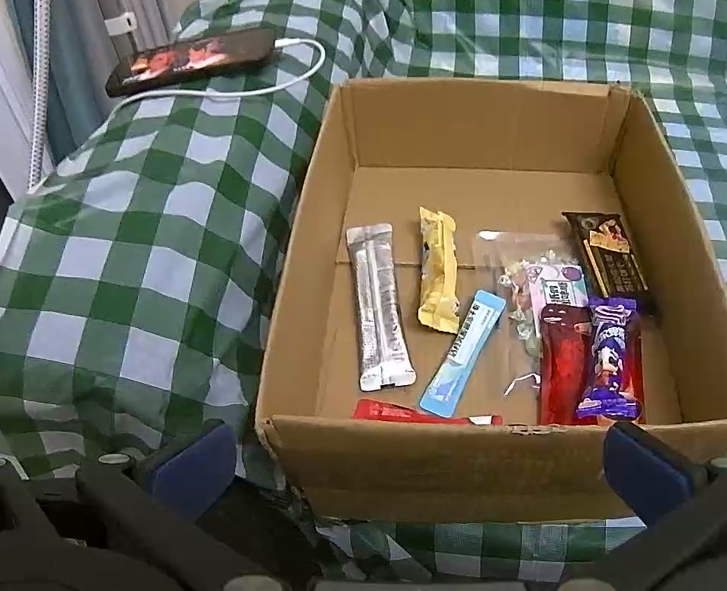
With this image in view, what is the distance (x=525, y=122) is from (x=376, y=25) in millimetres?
282

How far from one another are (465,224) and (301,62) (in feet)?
0.730

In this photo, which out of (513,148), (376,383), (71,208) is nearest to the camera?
(71,208)

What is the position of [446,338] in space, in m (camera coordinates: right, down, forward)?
(0.063, 0.032, 0.424)

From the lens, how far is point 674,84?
643 millimetres

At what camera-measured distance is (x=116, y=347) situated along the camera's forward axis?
0.306 meters

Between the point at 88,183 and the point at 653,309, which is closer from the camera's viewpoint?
the point at 88,183

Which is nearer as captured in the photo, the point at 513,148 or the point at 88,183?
the point at 88,183

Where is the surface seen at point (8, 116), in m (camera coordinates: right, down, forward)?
(-0.708, -0.343, 0.918)

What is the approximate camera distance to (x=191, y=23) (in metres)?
0.556

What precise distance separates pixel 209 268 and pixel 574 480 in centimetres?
26.2

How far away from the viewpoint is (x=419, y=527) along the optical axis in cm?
36.7

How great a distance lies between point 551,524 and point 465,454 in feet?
0.412

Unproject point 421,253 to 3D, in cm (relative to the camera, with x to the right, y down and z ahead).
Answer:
(4.9, -3.6, 48.0)

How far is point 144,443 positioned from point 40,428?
73 mm

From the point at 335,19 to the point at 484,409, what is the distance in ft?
1.491

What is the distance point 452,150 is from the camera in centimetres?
53.3

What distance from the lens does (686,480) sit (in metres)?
0.091

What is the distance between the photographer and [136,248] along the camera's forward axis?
34.1 centimetres

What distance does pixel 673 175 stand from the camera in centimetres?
38.1

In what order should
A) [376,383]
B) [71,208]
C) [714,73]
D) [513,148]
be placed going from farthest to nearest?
[714,73] > [513,148] > [376,383] > [71,208]

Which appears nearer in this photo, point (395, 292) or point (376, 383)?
point (376, 383)

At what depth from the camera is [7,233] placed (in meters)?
0.316
